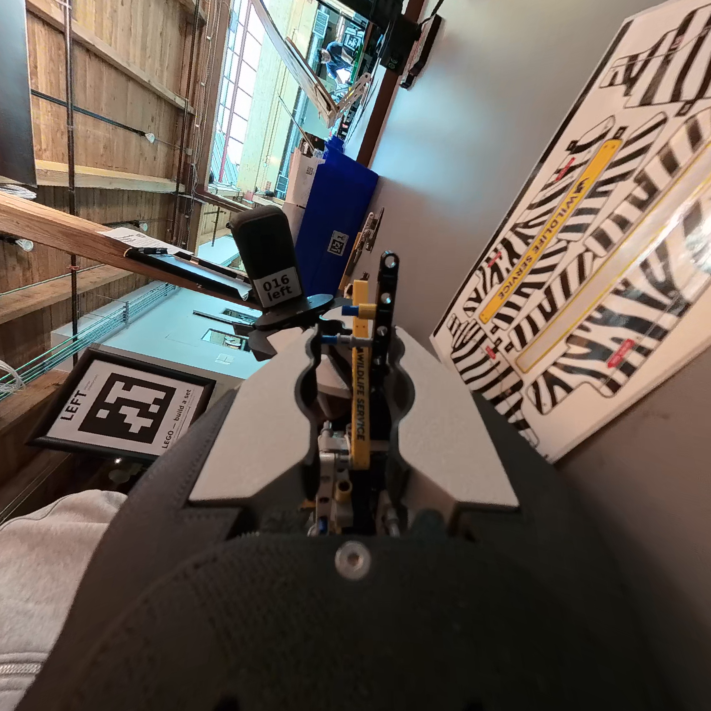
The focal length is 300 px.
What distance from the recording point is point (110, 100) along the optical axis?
11.840 ft

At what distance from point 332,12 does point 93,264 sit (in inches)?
193.85

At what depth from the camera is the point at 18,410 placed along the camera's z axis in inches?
124.16

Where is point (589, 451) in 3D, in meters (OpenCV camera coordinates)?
(0.064, 0.026, 0.082)

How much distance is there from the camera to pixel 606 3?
4.82 inches

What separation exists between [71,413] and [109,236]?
1478 millimetres

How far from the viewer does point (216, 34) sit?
4729 mm

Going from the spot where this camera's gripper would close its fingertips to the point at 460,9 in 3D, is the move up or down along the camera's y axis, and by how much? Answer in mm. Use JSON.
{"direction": "up", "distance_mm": 365}

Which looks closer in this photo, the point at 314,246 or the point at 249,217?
the point at 249,217

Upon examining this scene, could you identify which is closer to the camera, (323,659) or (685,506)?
(323,659)

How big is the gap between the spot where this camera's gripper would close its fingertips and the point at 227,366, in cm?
479.2

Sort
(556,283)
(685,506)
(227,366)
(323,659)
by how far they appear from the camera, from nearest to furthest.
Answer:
(323,659), (685,506), (556,283), (227,366)

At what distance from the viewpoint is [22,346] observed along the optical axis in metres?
3.36

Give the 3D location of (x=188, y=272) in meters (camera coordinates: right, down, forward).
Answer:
(-0.454, -0.226, 0.811)

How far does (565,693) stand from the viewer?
38mm

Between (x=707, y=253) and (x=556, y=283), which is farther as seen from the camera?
(x=556, y=283)

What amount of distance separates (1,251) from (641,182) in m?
4.53

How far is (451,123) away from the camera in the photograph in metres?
0.26

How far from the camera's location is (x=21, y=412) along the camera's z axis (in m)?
3.15

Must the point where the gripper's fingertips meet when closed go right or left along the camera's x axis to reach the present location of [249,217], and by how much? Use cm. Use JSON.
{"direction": "left", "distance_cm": 8.1}

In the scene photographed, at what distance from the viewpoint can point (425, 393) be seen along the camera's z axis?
0.09m

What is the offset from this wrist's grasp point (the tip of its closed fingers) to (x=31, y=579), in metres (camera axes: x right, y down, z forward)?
(-0.277, 0.206, 0.102)

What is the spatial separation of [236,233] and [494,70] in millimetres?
214

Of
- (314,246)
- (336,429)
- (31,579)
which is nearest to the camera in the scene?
(336,429)

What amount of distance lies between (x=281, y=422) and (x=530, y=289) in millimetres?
107

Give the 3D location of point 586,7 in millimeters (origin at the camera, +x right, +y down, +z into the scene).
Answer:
(103, -155, 133)

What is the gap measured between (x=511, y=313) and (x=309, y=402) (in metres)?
0.09
